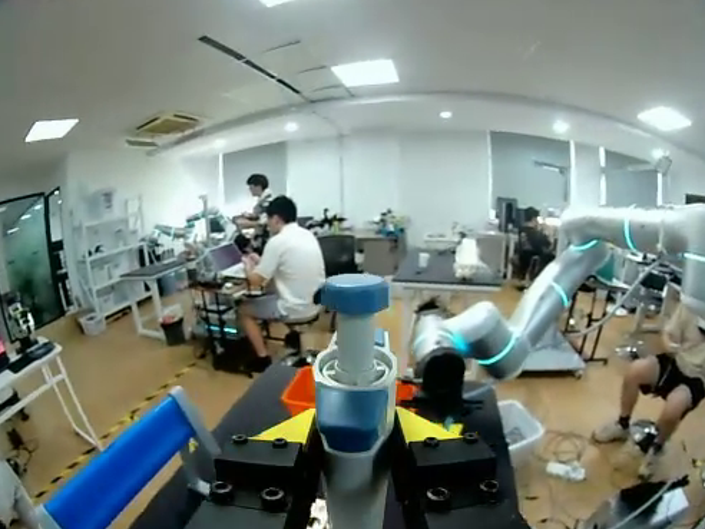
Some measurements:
The camera is separated from point (x=559, y=125) by 346 cm.
The picture puts point (x=194, y=109) at a depth of 305 cm.
The depth of point (x=313, y=178) exceeds that of point (x=424, y=122) by 105 cm.
